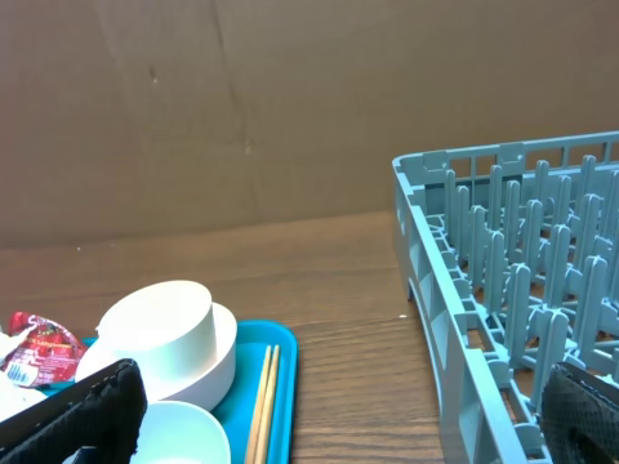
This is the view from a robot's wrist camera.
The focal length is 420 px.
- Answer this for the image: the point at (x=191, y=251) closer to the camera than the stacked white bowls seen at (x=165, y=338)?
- no
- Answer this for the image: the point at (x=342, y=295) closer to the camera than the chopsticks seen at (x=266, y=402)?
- no
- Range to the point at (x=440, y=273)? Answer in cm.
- From the lens, the point at (x=440, y=273) is about 26.6 centimeters away.
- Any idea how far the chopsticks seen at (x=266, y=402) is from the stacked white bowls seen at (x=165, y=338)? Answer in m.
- The distance separating the chopsticks seen at (x=266, y=402) and the stacked white bowls seen at (x=165, y=338) is roughly 0.094 meters.
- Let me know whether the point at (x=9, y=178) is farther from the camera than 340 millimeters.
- yes
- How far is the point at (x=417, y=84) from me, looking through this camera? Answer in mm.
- In camera coordinates, the point at (x=417, y=84) has a depth of 546 millimeters.
